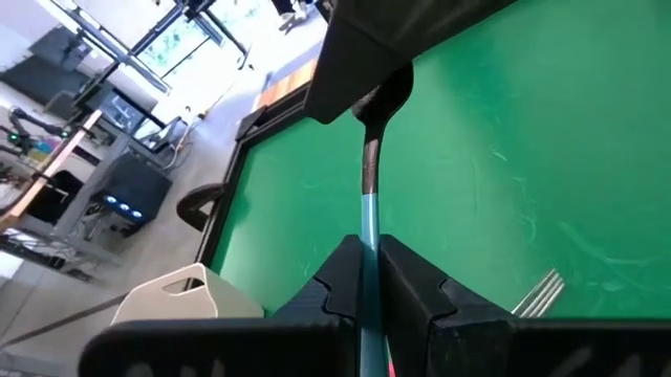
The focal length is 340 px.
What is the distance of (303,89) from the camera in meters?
0.559

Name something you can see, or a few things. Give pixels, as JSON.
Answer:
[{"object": "teal-blue-handled fork", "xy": [366, 214]}]

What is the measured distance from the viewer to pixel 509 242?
23.5 centimetres

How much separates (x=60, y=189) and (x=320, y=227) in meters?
3.315

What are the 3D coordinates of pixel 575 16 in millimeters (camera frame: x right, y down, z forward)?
(225, -168, 320)

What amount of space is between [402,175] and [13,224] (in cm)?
321.9

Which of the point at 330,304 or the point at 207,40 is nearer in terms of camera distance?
the point at 330,304

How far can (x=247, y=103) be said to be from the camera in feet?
10.889

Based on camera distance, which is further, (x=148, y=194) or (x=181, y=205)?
(x=148, y=194)

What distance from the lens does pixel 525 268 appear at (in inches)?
8.63

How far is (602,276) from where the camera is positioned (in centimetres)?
19.3

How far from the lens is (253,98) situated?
3294 mm

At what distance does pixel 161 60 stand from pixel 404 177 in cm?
446.4

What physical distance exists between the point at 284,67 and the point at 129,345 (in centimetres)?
345.2

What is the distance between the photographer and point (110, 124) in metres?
3.370

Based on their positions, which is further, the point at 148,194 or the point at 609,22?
the point at 148,194

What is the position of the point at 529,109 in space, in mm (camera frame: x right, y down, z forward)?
(164, -71, 289)

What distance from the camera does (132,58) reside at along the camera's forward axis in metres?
3.795
